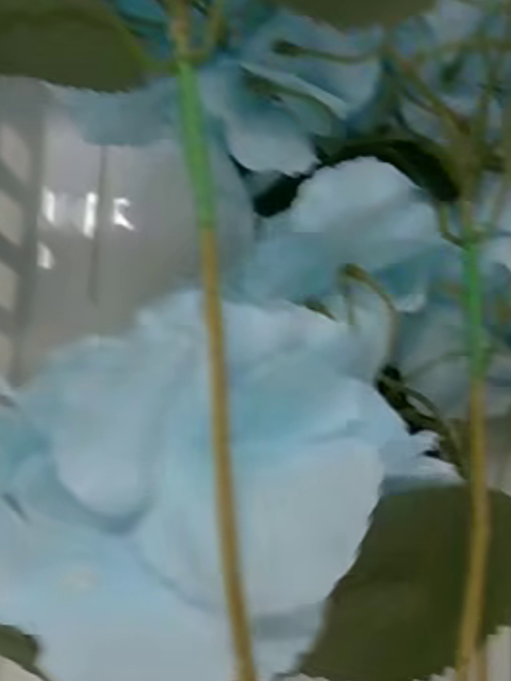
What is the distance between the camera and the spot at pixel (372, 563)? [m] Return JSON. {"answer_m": 0.198}
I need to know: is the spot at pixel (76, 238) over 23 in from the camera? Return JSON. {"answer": false}
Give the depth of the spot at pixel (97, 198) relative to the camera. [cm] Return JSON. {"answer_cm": 31.3}
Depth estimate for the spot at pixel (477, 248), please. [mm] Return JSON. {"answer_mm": 218}
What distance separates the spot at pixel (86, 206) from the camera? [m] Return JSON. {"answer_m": 0.313}
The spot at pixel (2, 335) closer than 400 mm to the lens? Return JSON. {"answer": true}
